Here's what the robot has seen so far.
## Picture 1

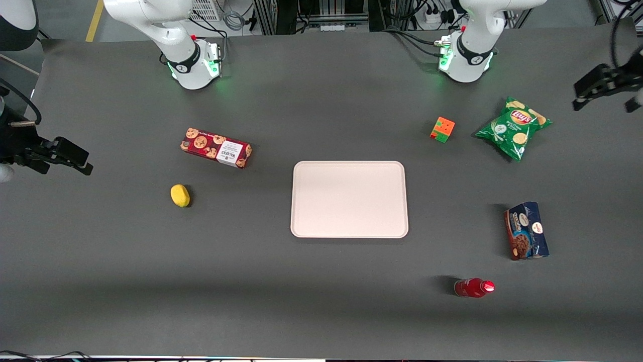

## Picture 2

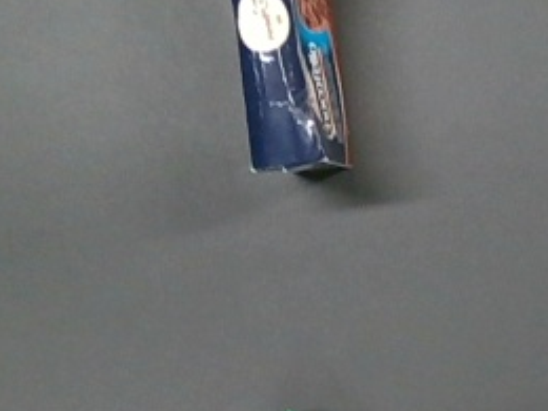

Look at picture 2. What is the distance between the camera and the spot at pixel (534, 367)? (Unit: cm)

~48.4 cm

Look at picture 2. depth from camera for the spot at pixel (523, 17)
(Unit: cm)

~47.3 cm

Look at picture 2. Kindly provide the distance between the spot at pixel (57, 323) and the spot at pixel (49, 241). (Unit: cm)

~5.2 cm

